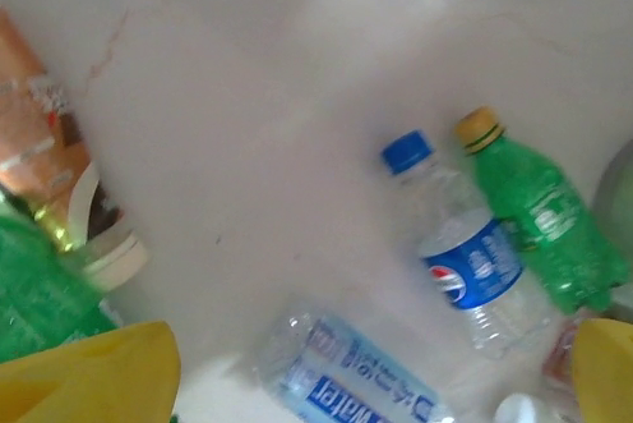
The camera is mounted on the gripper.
(1) After mirroring the image left-to-right, on which side of the gripper, right or left, would the blue-capped bottle at (469, 254) sit?
Solution: left
(2) Would you need to add to the blue-capped bottle at (469, 254)'s x-coordinate to reach the centre's x?
Solution: no
